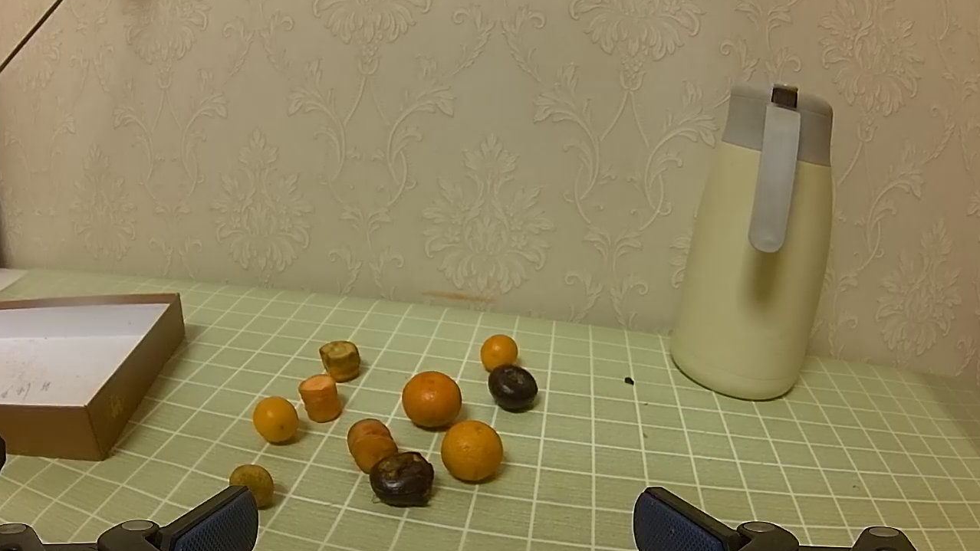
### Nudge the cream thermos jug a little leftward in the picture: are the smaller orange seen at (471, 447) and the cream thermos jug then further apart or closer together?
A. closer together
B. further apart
A.

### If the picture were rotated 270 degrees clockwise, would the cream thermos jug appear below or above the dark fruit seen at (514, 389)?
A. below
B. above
B.

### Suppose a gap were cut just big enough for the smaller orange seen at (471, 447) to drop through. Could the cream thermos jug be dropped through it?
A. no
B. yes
A.

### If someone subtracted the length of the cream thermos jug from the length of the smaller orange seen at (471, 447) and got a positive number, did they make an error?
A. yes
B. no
A.

